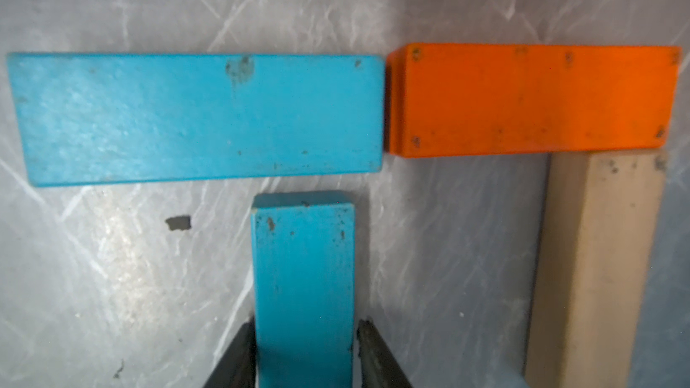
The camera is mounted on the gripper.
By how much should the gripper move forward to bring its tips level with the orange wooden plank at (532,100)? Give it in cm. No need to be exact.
2

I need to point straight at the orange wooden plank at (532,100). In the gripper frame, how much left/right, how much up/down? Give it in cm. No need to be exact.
6 right; 7 up

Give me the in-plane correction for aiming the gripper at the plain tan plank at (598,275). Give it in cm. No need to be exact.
10 right; 2 up

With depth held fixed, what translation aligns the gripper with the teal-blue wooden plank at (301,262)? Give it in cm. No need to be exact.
0 left; 3 up

